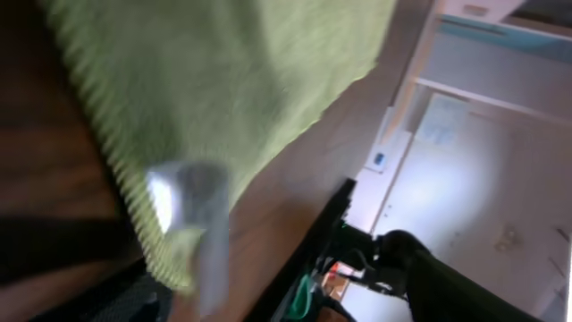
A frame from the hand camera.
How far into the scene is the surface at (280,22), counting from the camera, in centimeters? Roughly 11.8 cm from the viewpoint.
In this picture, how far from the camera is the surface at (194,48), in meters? Looks like 0.081 m.
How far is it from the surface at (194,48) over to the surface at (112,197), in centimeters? Approximately 4.6 cm.
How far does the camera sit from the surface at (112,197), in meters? Estimated at 0.075 m.
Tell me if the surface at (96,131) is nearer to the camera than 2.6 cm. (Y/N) N
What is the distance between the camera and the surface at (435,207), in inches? Estimated at 112.9 in.
